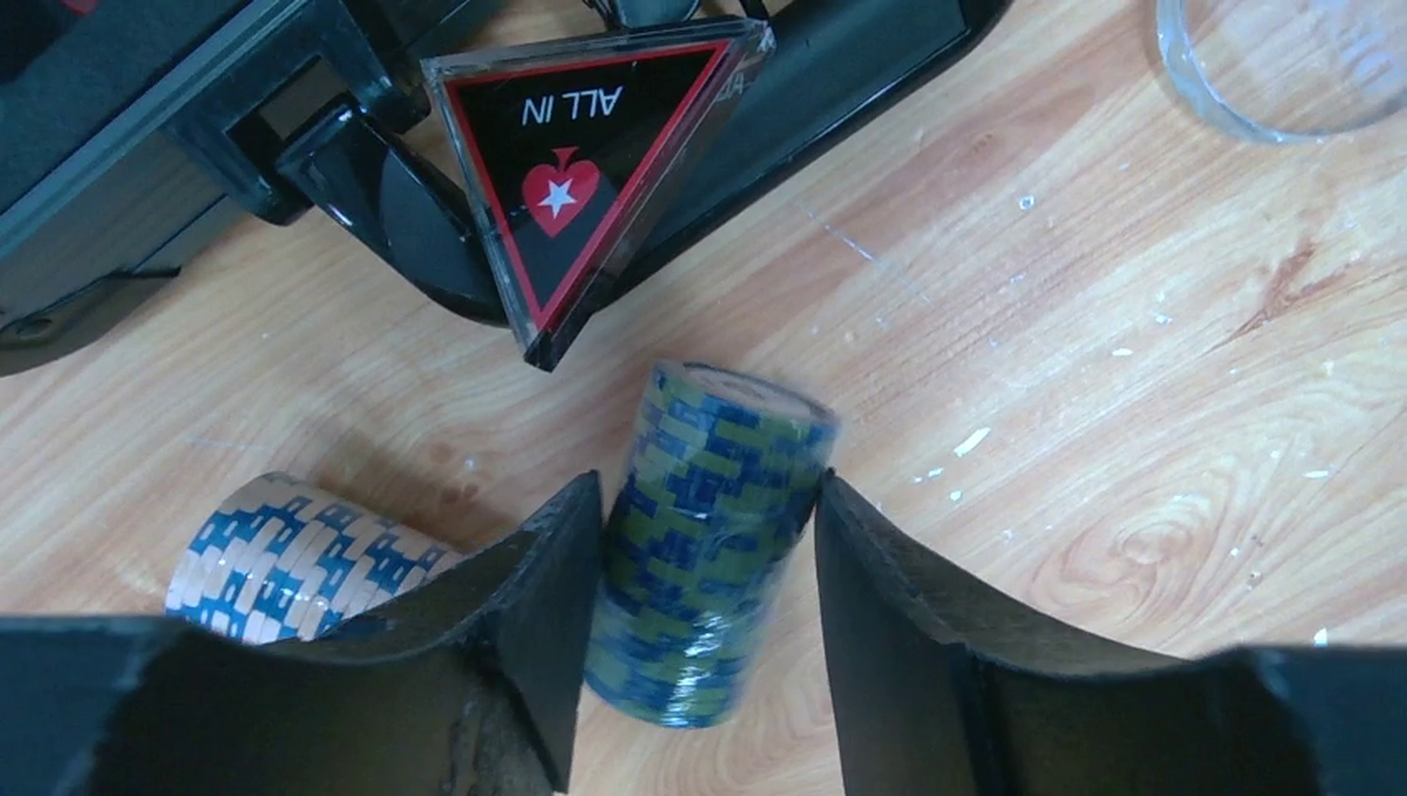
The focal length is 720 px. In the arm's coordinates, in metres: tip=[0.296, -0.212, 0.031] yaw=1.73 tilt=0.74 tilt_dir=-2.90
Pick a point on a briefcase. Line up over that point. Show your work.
Briefcase: pixel (115, 168)
Where the gripper would land: (709, 488)
Offset right in the picture ~ -0.093 m
Offset up in the picture ~ 0.058 m
Picture right, in the arm's axes = (cos(yaw), sin(yaw)) = (cos(1.73), sin(1.73)) = (-0.159, 0.987)
Picture up, in the arm's axes = (-sin(yaw), cos(yaw)) = (-0.987, -0.159)
Move = offset right * picture right + offset up * picture up = -0.093 * (-0.159, 0.987) + 0.058 * (-0.987, -0.159) = (-0.042, -0.101) m
New position = tip + move = (0.296, -0.212) + (-0.042, -0.101) = (0.254, -0.313) m
Length of the move = sqrt((-0.042)**2 + (-0.101)**2) = 0.109 m
Lined up already (within 0.02 m)? 0.109 >= 0.02, so no
